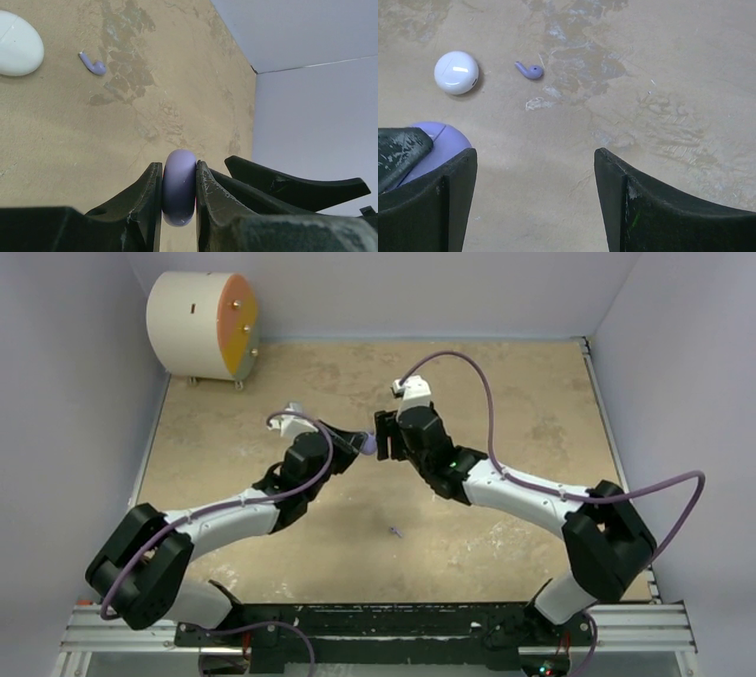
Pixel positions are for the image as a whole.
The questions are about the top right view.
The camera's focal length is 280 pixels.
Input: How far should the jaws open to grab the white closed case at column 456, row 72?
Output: Just about 49 millimeters.
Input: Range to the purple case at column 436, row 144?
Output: Depth: 144 millimeters.
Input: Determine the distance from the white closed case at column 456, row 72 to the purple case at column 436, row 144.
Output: Around 171 millimeters.
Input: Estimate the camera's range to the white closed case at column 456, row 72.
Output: Approximately 297 millimeters.
